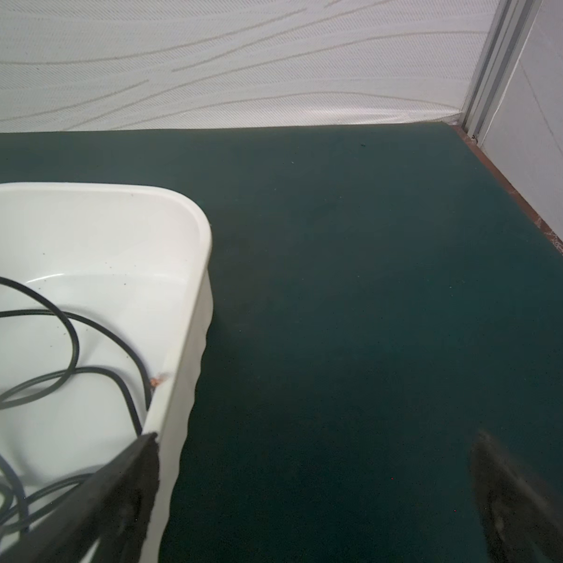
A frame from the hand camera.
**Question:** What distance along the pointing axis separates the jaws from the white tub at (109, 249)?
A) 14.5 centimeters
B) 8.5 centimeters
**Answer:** A) 14.5 centimeters

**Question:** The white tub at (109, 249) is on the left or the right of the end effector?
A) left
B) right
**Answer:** A) left

